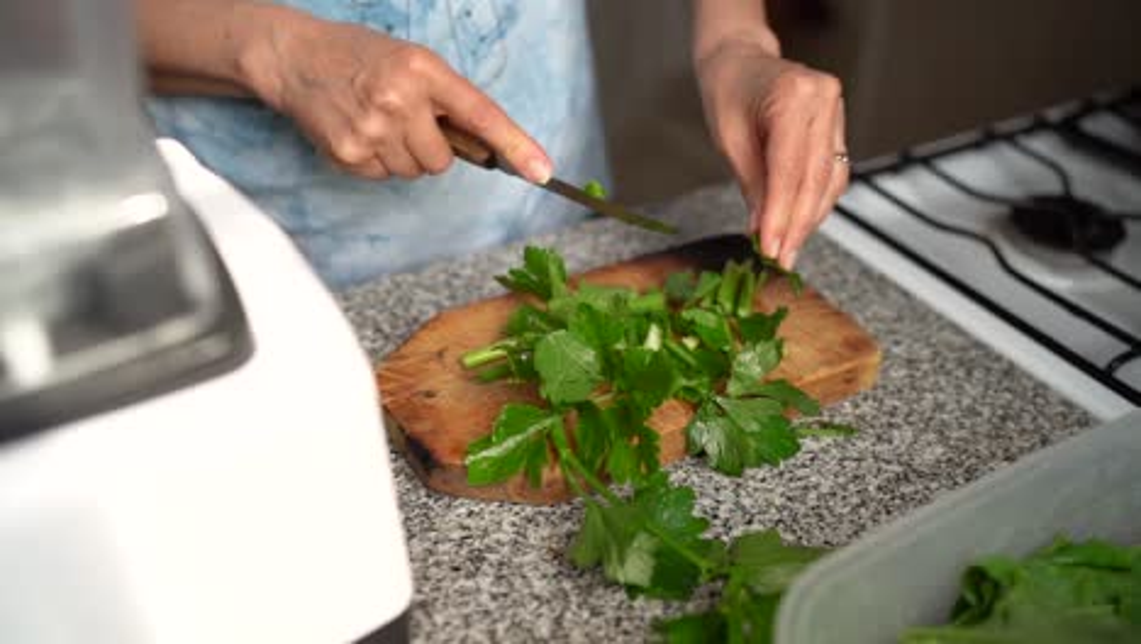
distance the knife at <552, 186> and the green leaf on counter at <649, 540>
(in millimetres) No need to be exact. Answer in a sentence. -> The Euclidean distance from the knife at <552, 186> to the green leaf on counter at <649, 540> measures 243 mm.
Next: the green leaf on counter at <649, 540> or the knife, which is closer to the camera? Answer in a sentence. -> Weighing the green leaf on counter at <649, 540> against the knife for camera distance, the nearer is the green leaf on counter.
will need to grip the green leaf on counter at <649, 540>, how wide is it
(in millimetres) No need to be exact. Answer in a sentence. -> The real-world width of the green leaf on counter at <649, 540> is close to 72 mm.
